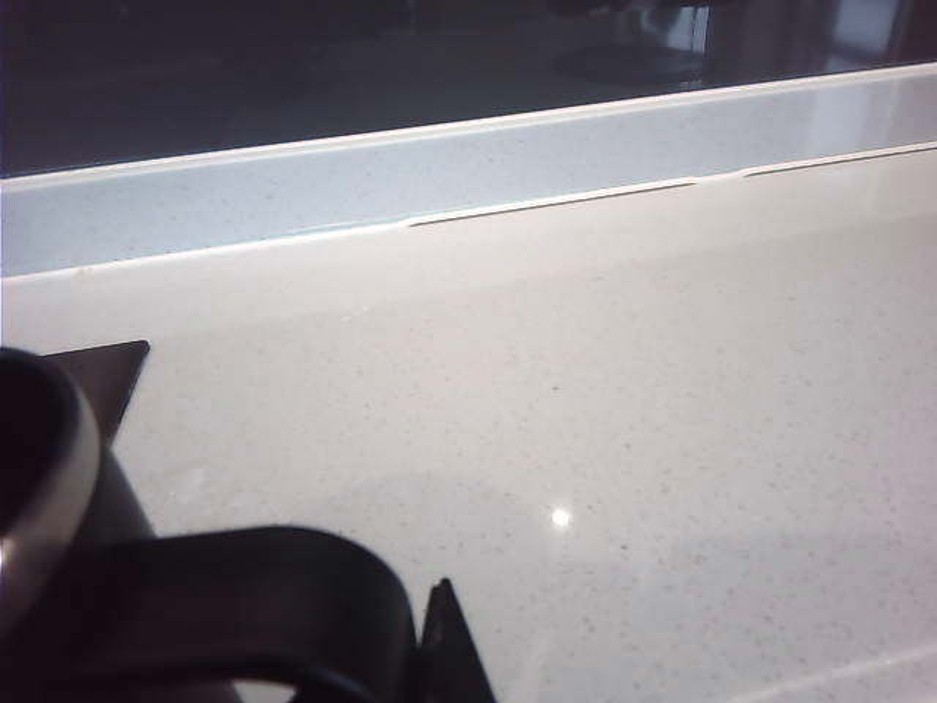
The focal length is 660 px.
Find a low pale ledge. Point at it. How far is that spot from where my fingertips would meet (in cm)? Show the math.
Where the fingertips would meet: at (414, 608), depth ≈ 9.6 cm
Low pale ledge: at (439, 176), depth ≈ 41.5 cm
Ahead = object depth - fingertip depth = 41.5 - 9.6 = 31.9 cm
Right of the fingertips ≈ -1.4 cm
Down from the fingertips ≈ -14.5 cm
Straight-line distance = √(ahead² + right² + down²) = √(31.9² + (-1.4)² + (-14.5)²) = 35.1 cm
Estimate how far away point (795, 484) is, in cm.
22.0
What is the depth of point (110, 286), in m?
0.379
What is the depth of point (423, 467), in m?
0.236
